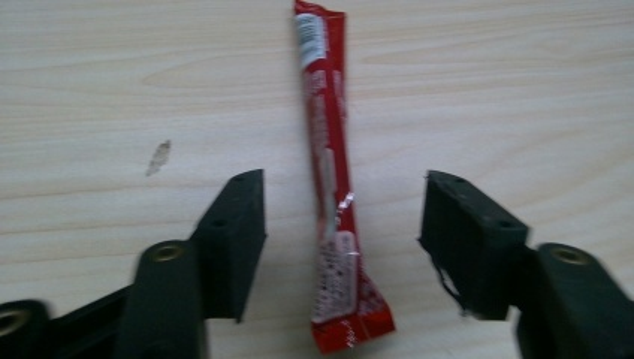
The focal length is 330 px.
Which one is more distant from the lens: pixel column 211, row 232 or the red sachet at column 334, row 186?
The red sachet at column 334, row 186.
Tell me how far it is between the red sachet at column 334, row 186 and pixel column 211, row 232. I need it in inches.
Approximately 1.9 inches.
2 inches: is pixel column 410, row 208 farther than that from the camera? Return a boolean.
True
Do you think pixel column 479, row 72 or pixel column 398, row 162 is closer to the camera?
Pixel column 398, row 162.
